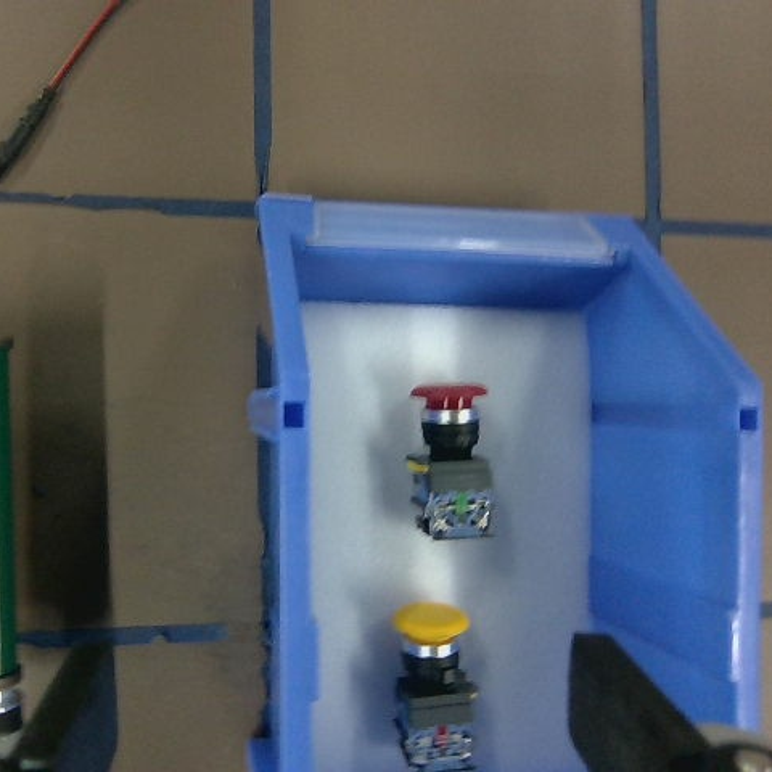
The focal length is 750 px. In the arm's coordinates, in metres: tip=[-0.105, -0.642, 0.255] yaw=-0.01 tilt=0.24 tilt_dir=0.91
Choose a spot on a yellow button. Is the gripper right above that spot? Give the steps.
Yellow button: pixel (425, 623)
Going straight down, the gripper lands at: (239, 529)
Error right in the image ≈ 0.088 m
Error up in the image ≈ -0.045 m
Image right, in the arm's axes = (cos(yaw), sin(yaw)) = (cos(-0.01), sin(-0.01)) = (1.000, -0.010)
Image up, in the arm's axes = (-sin(yaw), cos(yaw)) = (0.010, 1.000)
Move = error right × image right + error up × image up = 0.088 × (1.000, -0.010) + (-0.045) × (0.010, 1.000) = (0.088, -0.046) m
New position = tip + move = (-0.105, -0.642) + (0.088, -0.046) = (-0.017, -0.688) m
Distance to move = √(0.088² + (-0.046)²) = 0.099 m
Lined up (within 0.02 m)? 0.099 ≥ 0.02, so no
